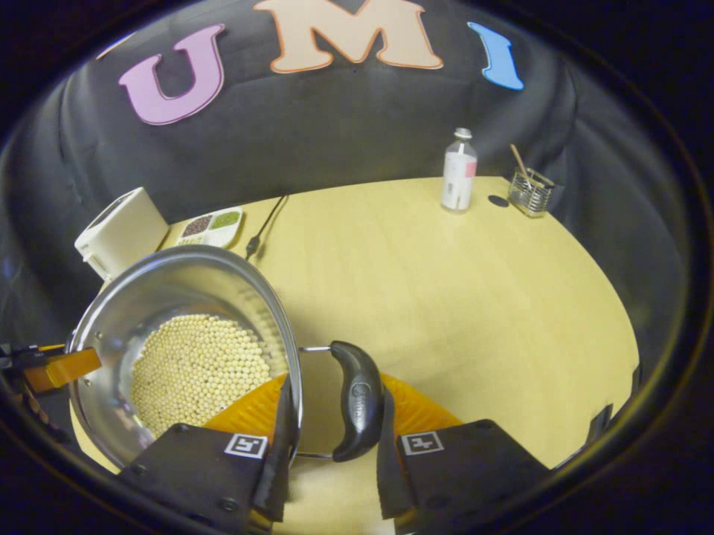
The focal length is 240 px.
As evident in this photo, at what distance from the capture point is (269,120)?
0.379 metres

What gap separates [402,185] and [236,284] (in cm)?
47.9

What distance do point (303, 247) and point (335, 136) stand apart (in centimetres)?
29.2

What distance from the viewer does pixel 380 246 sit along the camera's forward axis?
394 millimetres

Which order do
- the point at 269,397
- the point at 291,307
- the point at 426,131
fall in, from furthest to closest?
the point at 426,131, the point at 291,307, the point at 269,397

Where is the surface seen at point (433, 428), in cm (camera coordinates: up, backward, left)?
(-7.3, -7.2, -3.4)

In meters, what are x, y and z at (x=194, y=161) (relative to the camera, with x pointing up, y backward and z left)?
(0.282, -0.396, 0.359)

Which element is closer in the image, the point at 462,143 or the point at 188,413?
the point at 188,413

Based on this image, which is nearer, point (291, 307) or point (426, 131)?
point (291, 307)

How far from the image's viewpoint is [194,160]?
1.293 feet

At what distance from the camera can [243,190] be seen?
50.2 centimetres

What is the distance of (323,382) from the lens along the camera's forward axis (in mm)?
234

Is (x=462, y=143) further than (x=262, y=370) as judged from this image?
Yes

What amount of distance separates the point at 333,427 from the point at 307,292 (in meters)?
0.213

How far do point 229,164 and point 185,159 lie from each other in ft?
0.369

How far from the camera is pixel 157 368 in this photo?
0.529 feet

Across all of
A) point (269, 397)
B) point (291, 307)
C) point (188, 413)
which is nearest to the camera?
point (269, 397)

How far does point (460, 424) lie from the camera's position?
0.236 ft

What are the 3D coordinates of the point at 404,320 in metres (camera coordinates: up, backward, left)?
(-0.077, -0.296, -0.063)

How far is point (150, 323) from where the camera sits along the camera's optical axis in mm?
186

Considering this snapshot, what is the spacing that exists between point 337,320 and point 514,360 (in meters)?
0.246

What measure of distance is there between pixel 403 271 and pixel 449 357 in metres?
0.158

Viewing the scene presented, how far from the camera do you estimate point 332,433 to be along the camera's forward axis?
0.190m
